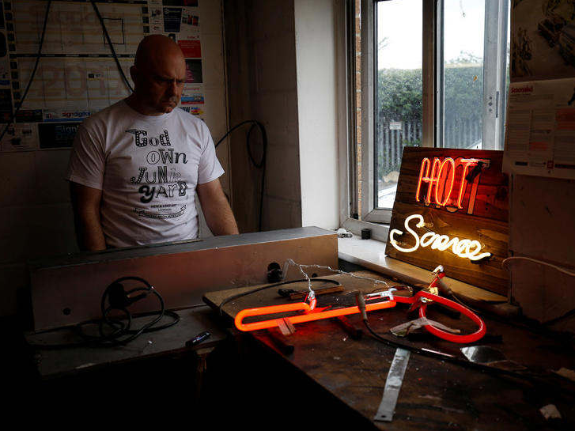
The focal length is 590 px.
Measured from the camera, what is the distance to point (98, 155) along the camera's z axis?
253 centimetres

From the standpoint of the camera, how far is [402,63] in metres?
2.63

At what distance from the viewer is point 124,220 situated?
260 cm

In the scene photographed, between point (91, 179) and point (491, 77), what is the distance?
165 cm

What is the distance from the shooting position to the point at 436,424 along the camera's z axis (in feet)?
3.72

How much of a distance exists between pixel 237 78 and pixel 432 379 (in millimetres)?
2551

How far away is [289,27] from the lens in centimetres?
292

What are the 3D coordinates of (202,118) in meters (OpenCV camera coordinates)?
(-0.50, -0.57, 3.47)

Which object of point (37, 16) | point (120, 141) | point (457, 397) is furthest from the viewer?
point (37, 16)

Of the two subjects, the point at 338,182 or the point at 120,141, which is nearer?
the point at 120,141

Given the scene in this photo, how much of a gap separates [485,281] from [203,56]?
2219 millimetres

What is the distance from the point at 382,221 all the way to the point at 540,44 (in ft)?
4.64

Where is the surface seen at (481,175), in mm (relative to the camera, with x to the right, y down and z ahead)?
(650, -135, 1986)

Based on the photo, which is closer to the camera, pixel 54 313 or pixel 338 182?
pixel 54 313

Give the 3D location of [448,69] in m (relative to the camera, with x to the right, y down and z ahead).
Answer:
(0.63, -0.57, 2.33)

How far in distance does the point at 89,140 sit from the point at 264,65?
113 centimetres

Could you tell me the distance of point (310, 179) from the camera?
3.00 m

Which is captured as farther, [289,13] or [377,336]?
[289,13]

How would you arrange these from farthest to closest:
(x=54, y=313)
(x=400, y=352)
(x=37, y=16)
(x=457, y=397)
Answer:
1. (x=37, y=16)
2. (x=54, y=313)
3. (x=400, y=352)
4. (x=457, y=397)

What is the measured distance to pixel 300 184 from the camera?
2977mm

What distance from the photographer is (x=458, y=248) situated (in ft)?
6.72

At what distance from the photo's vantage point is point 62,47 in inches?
122

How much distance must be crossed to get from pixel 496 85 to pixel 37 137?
7.42ft
